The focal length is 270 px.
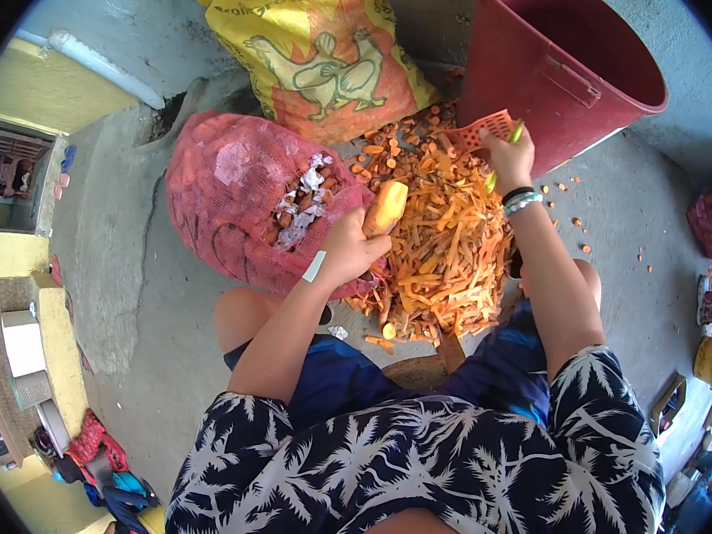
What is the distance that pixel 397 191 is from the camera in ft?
1.062

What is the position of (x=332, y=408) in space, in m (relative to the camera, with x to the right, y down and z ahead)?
(-0.034, 0.198, 0.346)

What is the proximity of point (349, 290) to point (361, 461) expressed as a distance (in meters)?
0.547

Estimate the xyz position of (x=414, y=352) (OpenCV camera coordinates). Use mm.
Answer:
(171, 248, 760)

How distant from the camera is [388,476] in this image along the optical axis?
171mm

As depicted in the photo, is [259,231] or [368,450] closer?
[368,450]

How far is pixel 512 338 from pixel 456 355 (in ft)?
0.759

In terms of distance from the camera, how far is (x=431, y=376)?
0.468 meters

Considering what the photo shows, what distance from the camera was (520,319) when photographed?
1.120 feet

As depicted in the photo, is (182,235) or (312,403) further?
(182,235)

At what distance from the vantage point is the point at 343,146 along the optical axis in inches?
31.80

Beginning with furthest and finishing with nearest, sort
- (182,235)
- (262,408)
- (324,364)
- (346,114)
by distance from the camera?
(182,235) > (346,114) > (324,364) > (262,408)

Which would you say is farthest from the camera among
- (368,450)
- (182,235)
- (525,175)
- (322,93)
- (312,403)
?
(182,235)

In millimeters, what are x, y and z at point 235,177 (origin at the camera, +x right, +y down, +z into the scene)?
(-300, -224, 607)

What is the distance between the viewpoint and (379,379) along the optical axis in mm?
427

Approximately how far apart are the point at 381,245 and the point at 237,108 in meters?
1.007

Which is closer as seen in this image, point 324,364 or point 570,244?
point 324,364

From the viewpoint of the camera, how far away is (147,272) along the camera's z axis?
984 mm

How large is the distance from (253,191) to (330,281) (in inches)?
17.79

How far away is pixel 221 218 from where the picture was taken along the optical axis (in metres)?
0.626

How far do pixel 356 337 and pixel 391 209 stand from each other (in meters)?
0.555

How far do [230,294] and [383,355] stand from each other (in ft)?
1.743

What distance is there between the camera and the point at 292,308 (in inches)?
11.65
